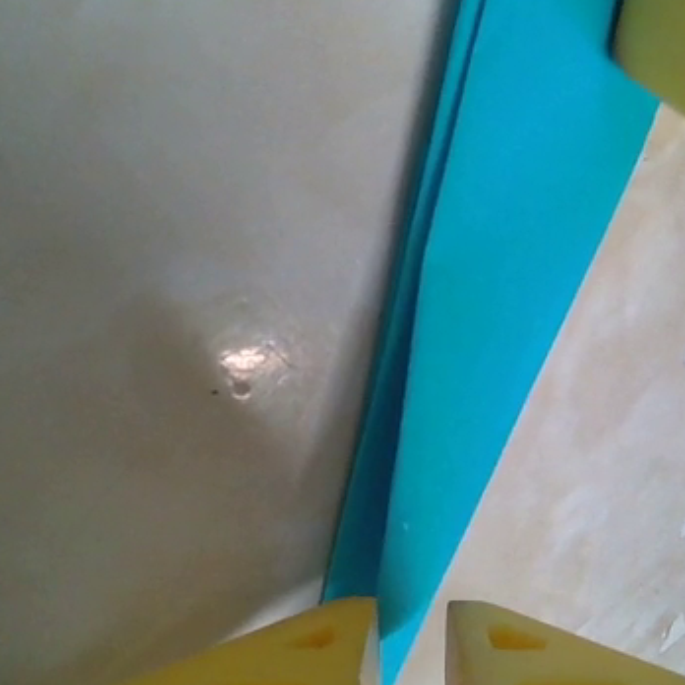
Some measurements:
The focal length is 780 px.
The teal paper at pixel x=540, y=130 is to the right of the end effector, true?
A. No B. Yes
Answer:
B. Yes
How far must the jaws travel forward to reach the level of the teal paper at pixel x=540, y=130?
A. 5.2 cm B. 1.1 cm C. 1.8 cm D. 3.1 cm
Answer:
D. 3.1 cm
